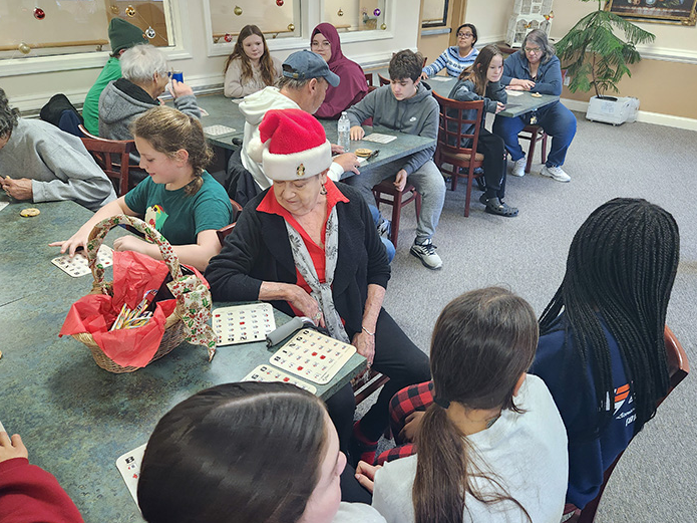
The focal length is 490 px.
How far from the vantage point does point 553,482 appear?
0.98 metres

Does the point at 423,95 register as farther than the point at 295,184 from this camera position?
Yes

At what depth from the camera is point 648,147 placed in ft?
18.9

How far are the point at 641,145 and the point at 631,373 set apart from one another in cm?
572

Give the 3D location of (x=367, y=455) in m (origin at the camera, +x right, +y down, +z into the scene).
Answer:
(0.07, 0.69, 1.78)

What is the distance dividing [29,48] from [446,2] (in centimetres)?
528

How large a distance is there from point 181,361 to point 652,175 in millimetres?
5189

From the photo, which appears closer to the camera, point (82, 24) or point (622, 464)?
point (622, 464)

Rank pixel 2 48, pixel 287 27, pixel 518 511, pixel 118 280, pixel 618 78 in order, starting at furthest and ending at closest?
pixel 618 78, pixel 287 27, pixel 2 48, pixel 118 280, pixel 518 511

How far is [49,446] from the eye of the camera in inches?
41.1

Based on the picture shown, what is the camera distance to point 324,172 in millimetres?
1672

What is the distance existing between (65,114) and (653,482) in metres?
3.55

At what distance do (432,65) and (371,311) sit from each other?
4.30m

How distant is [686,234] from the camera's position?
149 inches

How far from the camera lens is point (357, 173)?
2.64 m

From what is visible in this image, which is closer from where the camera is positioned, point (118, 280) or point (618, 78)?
point (118, 280)

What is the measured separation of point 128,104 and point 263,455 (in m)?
2.74

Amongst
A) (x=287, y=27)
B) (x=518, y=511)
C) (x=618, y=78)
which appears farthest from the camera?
(x=618, y=78)

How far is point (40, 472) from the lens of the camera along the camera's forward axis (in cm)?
94

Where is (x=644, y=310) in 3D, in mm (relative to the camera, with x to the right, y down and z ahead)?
(711, 118, 1165)

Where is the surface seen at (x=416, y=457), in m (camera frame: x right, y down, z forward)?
(0.13, 0.38, 0.96)

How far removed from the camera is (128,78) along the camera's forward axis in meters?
2.93

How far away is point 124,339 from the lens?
113cm
